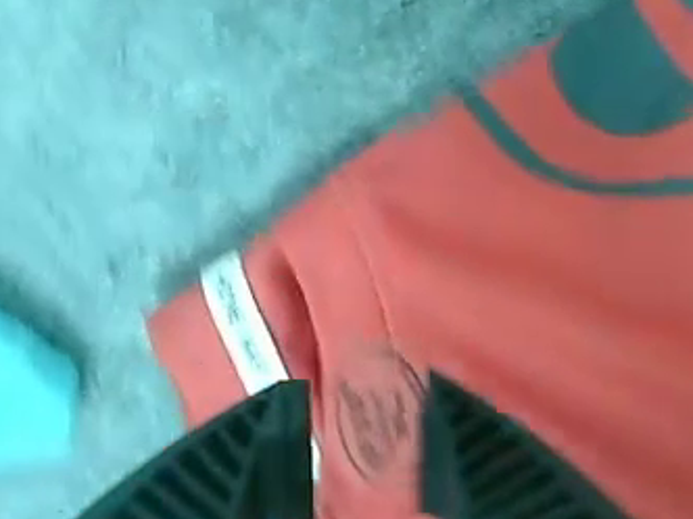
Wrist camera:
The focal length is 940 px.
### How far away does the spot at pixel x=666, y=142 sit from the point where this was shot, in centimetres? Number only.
21.0

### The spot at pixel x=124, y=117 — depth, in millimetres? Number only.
230

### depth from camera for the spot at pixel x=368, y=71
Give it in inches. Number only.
8.7

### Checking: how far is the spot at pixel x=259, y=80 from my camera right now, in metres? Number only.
0.225

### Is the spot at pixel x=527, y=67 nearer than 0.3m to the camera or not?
yes

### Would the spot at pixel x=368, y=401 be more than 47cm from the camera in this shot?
no

